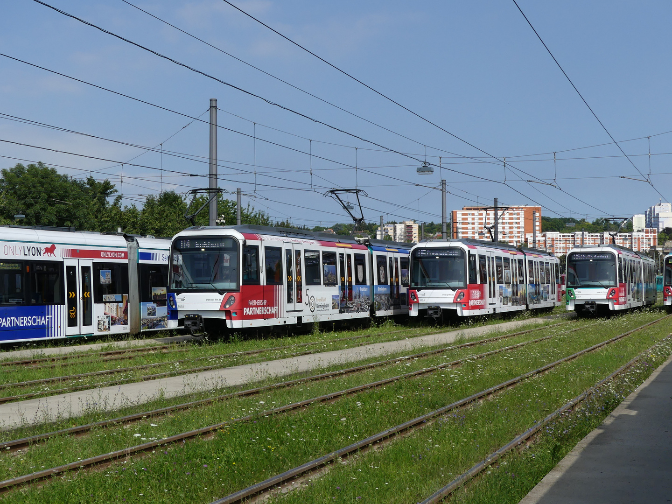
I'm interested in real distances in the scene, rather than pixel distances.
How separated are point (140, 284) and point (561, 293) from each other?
135 feet

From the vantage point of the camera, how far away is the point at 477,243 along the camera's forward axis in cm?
2683

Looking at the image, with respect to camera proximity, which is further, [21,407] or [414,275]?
[414,275]

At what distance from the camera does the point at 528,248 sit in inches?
1394

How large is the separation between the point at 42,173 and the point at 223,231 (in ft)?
178

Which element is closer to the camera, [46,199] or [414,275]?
[414,275]

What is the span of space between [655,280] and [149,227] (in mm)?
32813

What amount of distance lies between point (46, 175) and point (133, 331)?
5040cm

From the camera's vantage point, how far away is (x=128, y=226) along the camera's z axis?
5066cm

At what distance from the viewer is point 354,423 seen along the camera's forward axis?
8.93m

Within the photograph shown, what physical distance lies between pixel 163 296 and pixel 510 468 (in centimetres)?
1710

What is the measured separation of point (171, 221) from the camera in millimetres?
48656

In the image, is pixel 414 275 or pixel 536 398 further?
pixel 414 275

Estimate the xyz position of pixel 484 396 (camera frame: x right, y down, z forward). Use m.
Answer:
(2.30, 2.24, 11.03)

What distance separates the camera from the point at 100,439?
7.98 m

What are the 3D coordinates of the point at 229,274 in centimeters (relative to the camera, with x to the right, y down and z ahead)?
(-278, 59, 1856)

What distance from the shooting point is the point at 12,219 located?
57.8 meters

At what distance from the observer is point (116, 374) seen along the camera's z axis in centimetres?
1332

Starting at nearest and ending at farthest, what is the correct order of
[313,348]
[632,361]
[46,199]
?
[632,361] → [313,348] → [46,199]

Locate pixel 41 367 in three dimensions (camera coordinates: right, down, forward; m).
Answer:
(-5.91, 2.31, 14.31)

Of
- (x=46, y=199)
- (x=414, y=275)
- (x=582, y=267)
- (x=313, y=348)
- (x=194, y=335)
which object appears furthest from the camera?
(x=46, y=199)

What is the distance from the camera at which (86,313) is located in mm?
19500

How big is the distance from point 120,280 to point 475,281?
12.3m
